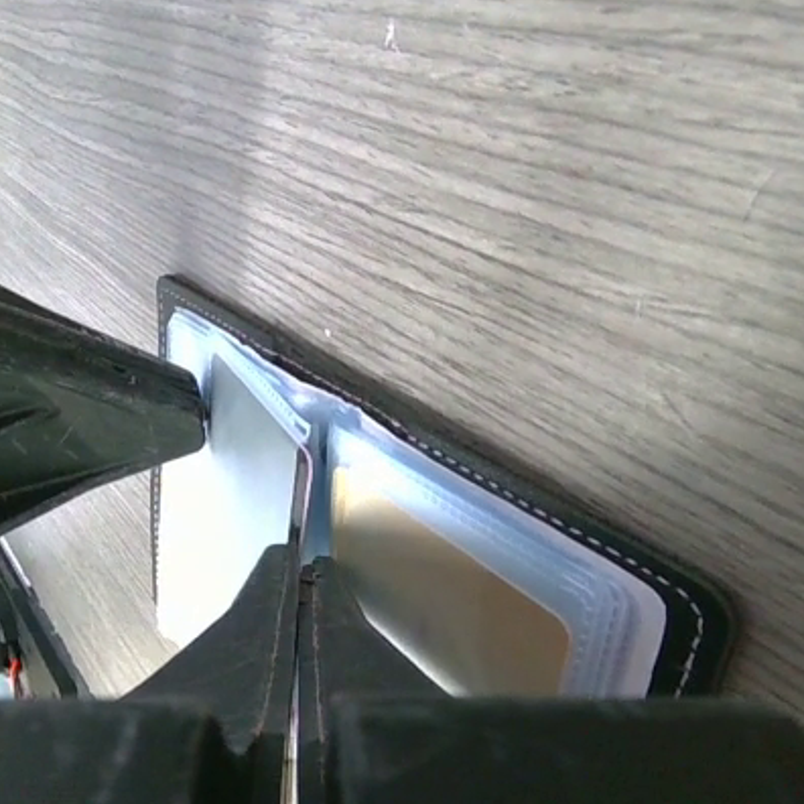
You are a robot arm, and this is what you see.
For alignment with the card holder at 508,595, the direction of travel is right.
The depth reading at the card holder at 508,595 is 0.12 metres.
